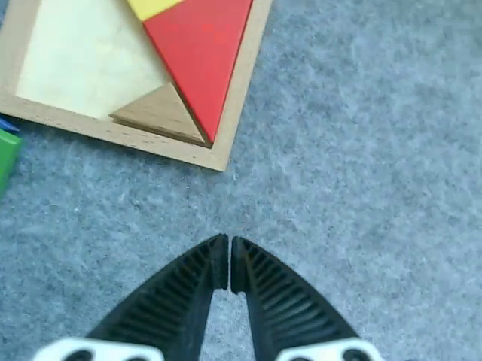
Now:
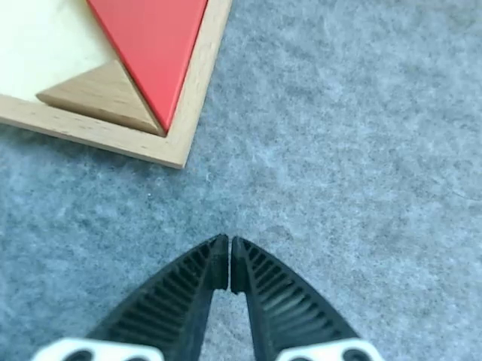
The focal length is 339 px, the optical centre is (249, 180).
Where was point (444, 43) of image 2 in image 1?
[462, 66]
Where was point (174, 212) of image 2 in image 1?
[206, 203]
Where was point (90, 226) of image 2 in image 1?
[142, 209]
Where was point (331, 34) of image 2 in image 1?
[357, 53]
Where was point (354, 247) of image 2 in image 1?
[346, 241]
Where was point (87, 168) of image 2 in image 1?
[141, 164]
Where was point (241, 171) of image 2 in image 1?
[262, 174]
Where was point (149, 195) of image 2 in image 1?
[188, 187]
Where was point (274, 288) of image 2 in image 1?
on the gripper
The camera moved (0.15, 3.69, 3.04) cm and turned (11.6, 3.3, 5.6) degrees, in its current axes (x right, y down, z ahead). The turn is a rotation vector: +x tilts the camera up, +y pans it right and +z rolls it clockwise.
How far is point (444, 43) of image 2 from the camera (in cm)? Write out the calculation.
Same point in image 1: (462, 66)
Lens distortion: small
Without the rotation = (462, 66) rotated by (-11.6, -3.3, -5.6) degrees = (418, 123)
Parallax in y = 123 - 43 = 80 px
Pixels from centre = 123 - 180 = -57 px
Depth = (focal length · move down - pixels from centre · move ahead) / parallax = (339 · 3.69 - (-57) · 3.04) / 80 = (1250.91 - (-173.28)) / 80 = 1424.19 / 80 = 17.8 cm
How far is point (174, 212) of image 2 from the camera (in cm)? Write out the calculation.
Same point in image 1: (206, 203)
Lens distortion: small
Without the rotation = (206, 203) rotated by (-11.6, -3.3, -5.6) degrees = (190, 280)
Parallax in y = 280 - 212 = 68 px
Pixels from centre = 280 - 180 = 100 px
Depth = (focal length · move down - pixels from centre · move ahead) / parallax = (339 · 3.69 - 100 · 3.04) / 68 = (1250.91 - 304) / 68 = 946.91 / 68 = 13.9 cm
